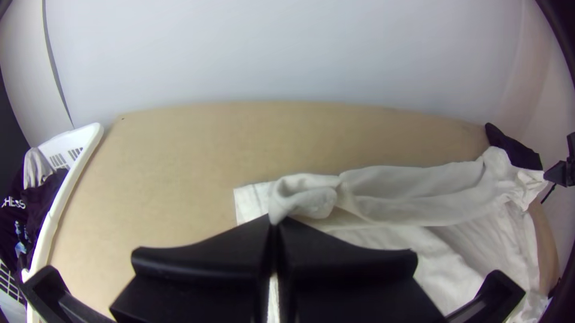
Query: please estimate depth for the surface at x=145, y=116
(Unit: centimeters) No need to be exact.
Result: 34
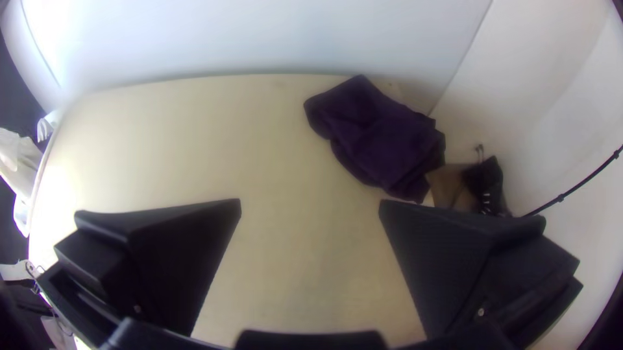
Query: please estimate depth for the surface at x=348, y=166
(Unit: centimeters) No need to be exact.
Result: 41
